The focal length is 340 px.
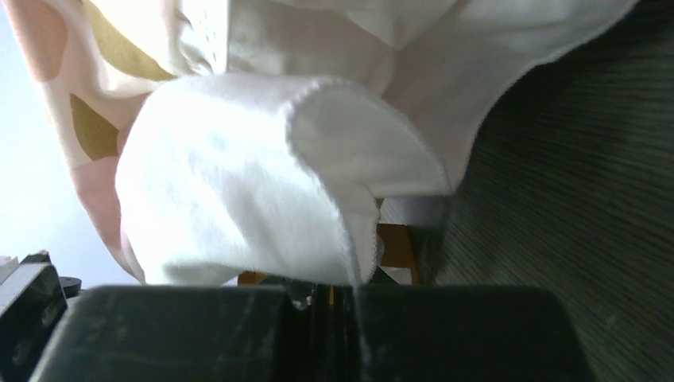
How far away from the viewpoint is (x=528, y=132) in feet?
0.43

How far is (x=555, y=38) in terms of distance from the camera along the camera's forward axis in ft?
0.23

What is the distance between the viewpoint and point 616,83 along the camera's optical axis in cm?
9.9

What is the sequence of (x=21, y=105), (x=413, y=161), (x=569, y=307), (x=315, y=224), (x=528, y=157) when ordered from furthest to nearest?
(x=21, y=105) > (x=528, y=157) > (x=569, y=307) > (x=413, y=161) > (x=315, y=224)

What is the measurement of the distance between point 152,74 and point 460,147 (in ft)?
0.27

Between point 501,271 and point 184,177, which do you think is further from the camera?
point 501,271

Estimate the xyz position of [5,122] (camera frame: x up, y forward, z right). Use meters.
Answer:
(0.107, 0.523, -0.512)

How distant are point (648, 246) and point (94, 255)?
0.74 m

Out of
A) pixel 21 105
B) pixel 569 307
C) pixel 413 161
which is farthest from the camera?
pixel 21 105

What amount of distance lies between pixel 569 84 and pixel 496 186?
0.161 ft

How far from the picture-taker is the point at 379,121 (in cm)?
6.1

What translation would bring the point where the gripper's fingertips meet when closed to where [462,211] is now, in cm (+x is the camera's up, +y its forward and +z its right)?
(0.7, 2.5, 6.6)

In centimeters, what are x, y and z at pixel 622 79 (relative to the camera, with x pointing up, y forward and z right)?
(3.2, 9.7, 8.1)

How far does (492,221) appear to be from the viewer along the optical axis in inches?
5.90

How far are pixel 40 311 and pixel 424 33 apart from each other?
0.18 metres

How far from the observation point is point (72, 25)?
8.8cm

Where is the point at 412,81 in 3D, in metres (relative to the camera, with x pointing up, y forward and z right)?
(0.026, 0.081, 0.017)

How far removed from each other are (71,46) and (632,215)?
0.519ft

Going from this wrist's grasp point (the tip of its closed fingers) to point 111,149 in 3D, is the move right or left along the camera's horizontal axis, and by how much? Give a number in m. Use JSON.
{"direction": "left", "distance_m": 0.075}

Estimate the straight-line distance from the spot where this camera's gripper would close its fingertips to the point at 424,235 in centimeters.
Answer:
8.8

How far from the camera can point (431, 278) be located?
0.20 m

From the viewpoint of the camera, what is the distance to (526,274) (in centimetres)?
12.8

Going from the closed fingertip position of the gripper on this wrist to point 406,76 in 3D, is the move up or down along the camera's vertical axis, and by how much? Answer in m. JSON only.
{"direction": "up", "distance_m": 0.044}

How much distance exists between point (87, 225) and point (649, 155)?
727 mm

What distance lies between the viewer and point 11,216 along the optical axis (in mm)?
561

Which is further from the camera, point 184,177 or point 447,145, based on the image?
point 447,145

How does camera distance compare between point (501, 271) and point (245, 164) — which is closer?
point (245, 164)
